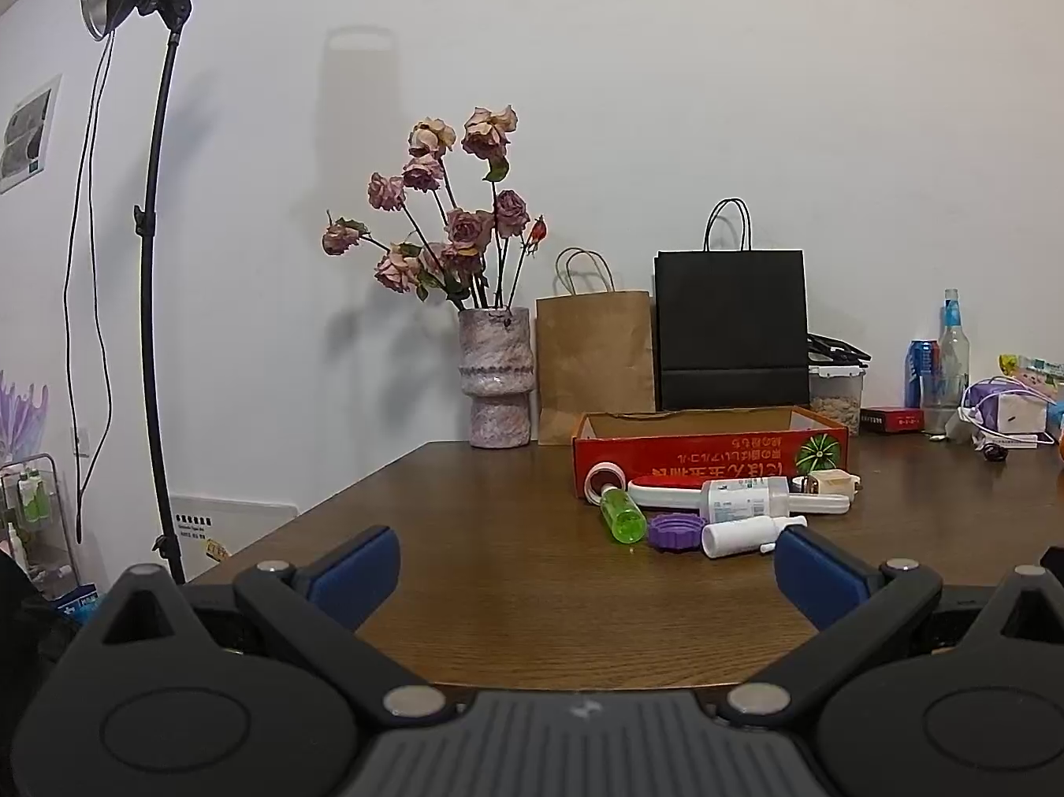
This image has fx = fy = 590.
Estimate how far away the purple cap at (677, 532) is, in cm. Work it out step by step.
Actual span ≈ 4.5 cm
Endpoints: (649, 532), (701, 532)
Span in pixels = 701 − 649 = 52 px
Depth = focal length × actual span / span in pixels = 590 × 4.5 / 52 = 51.1 cm
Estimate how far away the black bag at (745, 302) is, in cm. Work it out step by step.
Actual span ≈ 25.5 cm
Endpoints: (656, 306), (805, 300)
Span in pixels = √((805 − 656)² + (306 − 300)²) = 149 px
Depth = focal length × actual span / span in pixels = 590 × 25.5 / 149 = 101.0 cm
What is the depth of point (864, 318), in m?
1.05
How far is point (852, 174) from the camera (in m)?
1.03
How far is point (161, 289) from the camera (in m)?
1.16
